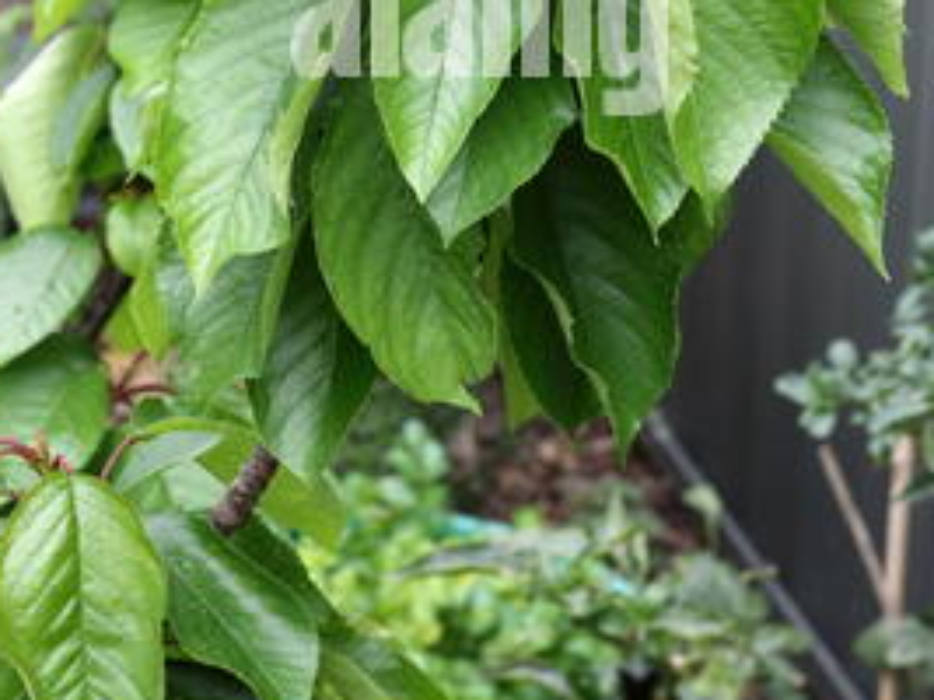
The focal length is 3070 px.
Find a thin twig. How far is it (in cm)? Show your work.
Location: (855, 523)
Edges: (823, 446), (883, 607)
Apparent size = √((883 - 823)² + (607 - 446)²) = 172 px
Real size ≈ 8.9 cm
Depth = focal length × real size / apparent size = 3070 × 8.9 / 172 = 158.9 cm
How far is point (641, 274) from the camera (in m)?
1.024
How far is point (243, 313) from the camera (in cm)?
102.7
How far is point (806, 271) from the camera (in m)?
1.830
